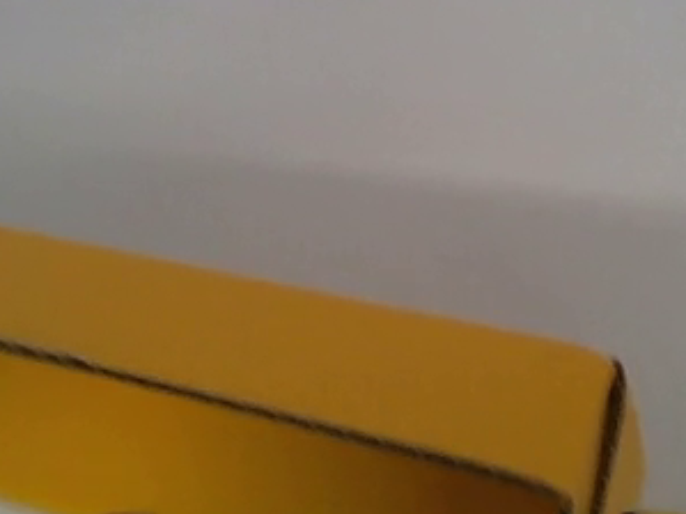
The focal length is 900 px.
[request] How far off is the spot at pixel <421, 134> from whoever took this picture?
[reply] 28.4 centimeters.
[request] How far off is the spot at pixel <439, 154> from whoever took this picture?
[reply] 27.9 centimeters.
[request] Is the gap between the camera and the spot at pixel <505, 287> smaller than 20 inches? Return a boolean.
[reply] True
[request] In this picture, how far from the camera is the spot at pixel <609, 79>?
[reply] 27.5 centimeters.
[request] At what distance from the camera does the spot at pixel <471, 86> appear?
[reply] 28.7 centimeters.
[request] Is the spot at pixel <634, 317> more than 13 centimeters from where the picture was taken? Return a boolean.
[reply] True
